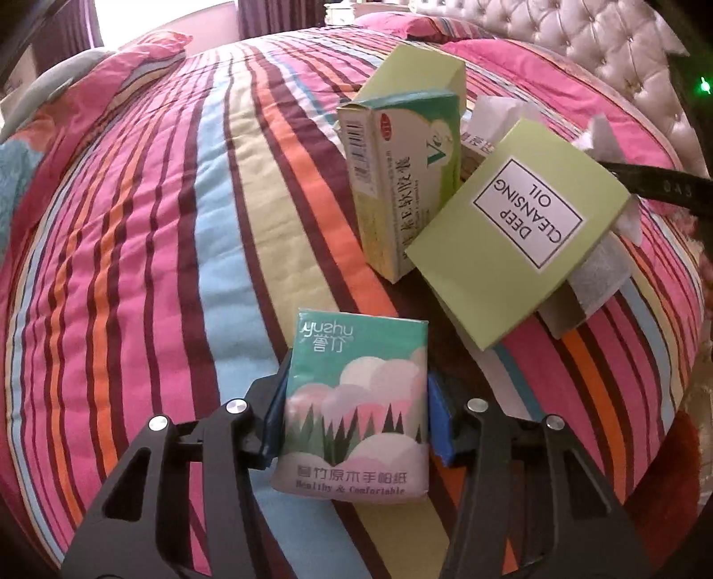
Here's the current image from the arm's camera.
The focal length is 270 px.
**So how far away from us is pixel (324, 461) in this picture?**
About 73 mm.

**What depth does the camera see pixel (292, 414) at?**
About 81 mm.

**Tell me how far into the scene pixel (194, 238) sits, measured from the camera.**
About 153 mm.

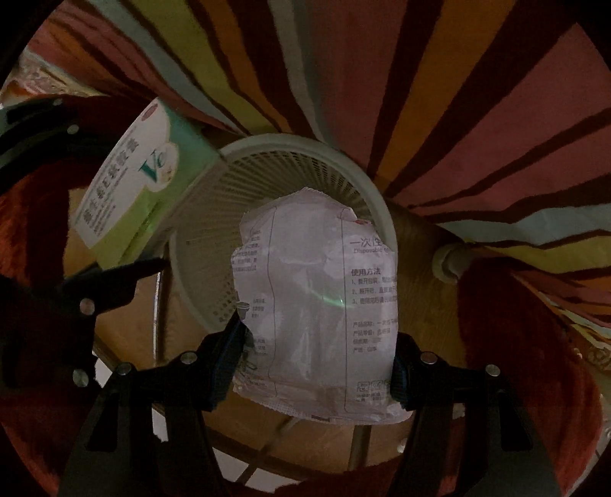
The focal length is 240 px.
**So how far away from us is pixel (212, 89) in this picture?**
About 121 mm.

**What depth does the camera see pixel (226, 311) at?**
About 282 mm.

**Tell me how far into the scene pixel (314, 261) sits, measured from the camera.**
About 85 mm.

